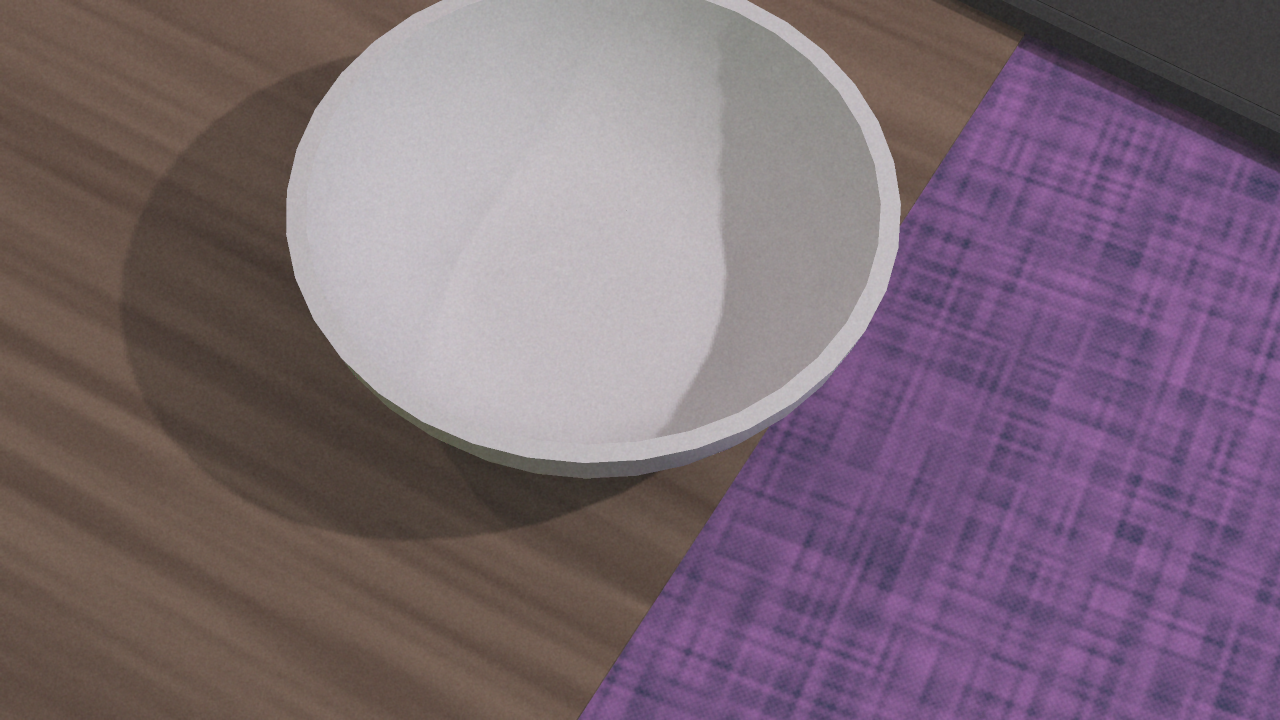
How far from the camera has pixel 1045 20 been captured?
0.404 metres

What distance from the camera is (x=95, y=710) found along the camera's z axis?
340mm

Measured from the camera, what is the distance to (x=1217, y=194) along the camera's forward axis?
394 millimetres

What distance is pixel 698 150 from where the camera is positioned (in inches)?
15.20

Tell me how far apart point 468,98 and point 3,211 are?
0.258ft

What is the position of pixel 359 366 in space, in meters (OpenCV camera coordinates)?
(-0.040, 0.001, 0.338)

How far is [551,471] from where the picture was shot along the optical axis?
0.336 m

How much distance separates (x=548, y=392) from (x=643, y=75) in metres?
0.057

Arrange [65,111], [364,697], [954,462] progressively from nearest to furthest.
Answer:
[364,697] < [954,462] < [65,111]

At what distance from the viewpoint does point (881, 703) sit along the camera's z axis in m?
0.343

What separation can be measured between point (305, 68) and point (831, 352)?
0.385 feet

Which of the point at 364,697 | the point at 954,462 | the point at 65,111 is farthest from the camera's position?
the point at 65,111

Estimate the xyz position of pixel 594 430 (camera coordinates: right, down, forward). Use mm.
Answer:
(-7, 11, 360)

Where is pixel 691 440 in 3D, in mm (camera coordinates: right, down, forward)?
(7, 11, 332)

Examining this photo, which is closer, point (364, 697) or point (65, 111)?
point (364, 697)

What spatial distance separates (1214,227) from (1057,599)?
0.076m

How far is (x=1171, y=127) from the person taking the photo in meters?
0.401

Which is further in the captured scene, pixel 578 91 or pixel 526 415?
pixel 578 91

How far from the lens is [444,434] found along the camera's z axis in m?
0.334

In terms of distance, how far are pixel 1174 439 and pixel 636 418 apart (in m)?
0.084

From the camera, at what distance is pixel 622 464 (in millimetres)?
332

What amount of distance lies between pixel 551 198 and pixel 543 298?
0.78 inches
